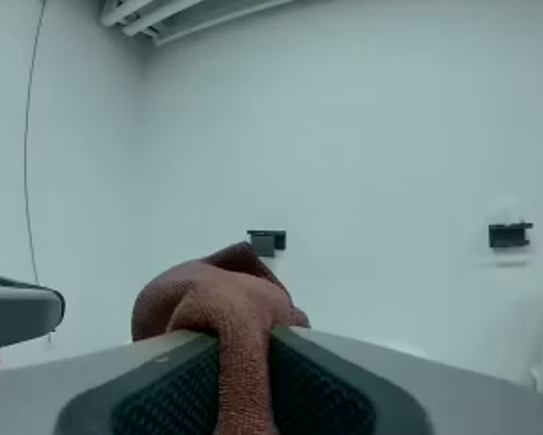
Relative to the camera, the surface at (347, 29) sits at a depth of 1.38 meters.
In the real scene, the surface at (465, 334) and the surface at (75, 162) are separated by 2.31 meters, point to point.
The camera sees the surface at (160, 126) at a depth of 1.87 meters.
From the lens, the surface at (446, 59) is about 1.18 meters away.
Relative to the camera, the surface at (75, 162) sits at a depth of 1.51 meters.
The vector from the surface at (347, 29) to the surface at (315, 0) has a length of 0.33 meters.
As the crow flies, the surface at (160, 126) to the surface at (446, 59) is 1.85 meters.
The surface at (315, 0) is at a depth of 1.46 meters.
